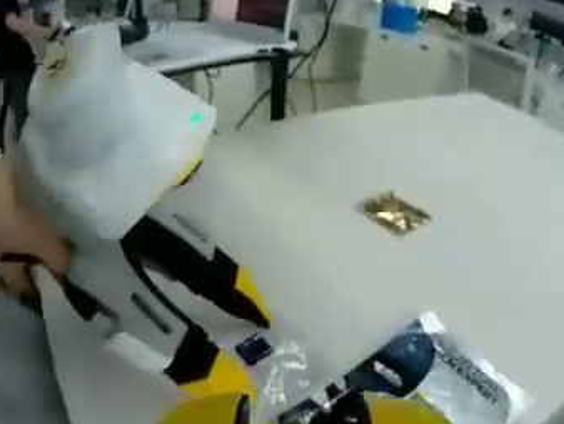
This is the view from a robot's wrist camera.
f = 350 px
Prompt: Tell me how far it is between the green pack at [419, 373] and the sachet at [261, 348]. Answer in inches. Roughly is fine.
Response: 4

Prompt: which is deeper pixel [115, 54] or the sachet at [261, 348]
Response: sachet at [261, 348]

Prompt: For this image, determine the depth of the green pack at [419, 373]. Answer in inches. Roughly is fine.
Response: 8

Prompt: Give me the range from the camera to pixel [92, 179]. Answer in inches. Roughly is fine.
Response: 5

